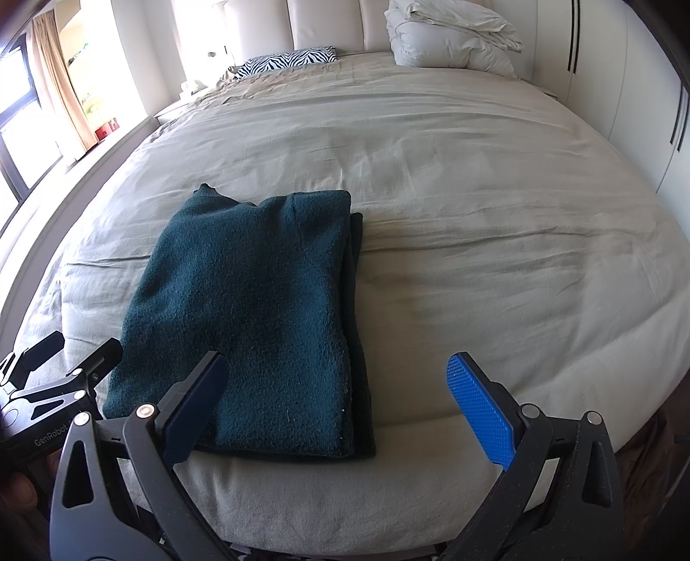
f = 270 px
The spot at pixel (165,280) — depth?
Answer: 21 cm
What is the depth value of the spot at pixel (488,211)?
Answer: 28 cm
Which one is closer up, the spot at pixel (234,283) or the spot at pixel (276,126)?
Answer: the spot at pixel (234,283)
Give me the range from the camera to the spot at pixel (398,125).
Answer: 46 cm
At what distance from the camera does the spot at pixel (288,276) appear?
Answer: 20 cm
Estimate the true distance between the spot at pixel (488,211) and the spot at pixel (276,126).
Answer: 47 cm
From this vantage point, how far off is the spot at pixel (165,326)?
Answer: 18 cm
